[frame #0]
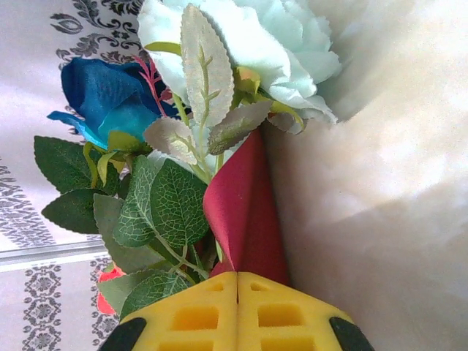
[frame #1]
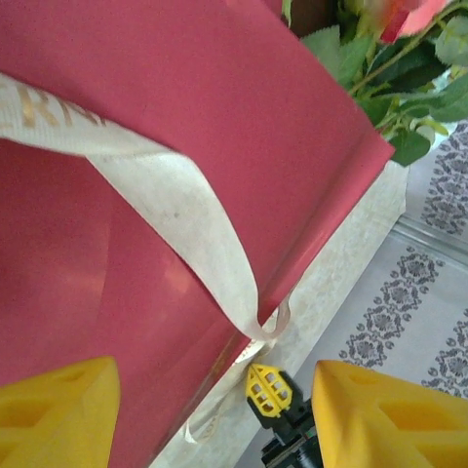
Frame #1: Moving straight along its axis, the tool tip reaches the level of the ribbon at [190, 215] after 2 inches.
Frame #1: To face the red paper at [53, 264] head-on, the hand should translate 2 inches left and 1 inch up.
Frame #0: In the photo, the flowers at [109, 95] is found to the left of the gripper.
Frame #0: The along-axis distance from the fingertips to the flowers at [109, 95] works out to 3 inches.
